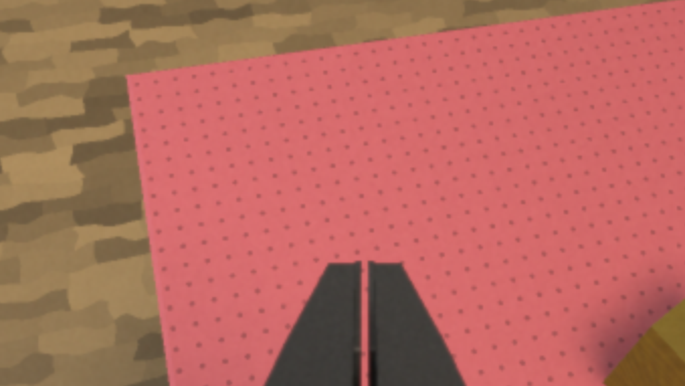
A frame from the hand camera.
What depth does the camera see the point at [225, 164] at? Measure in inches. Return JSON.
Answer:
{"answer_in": 15.4}
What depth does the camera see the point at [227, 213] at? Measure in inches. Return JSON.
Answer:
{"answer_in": 14.9}
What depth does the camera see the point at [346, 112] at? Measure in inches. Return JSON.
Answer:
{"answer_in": 16.1}
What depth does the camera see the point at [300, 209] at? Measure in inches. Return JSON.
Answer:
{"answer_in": 15.1}
